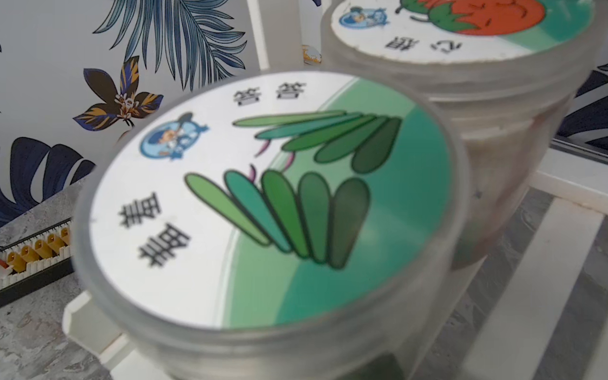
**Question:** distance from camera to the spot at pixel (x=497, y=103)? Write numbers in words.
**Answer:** Nine centimetres

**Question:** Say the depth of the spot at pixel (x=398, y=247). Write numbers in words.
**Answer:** Six centimetres

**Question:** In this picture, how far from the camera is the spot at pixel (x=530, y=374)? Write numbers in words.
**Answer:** Eleven centimetres

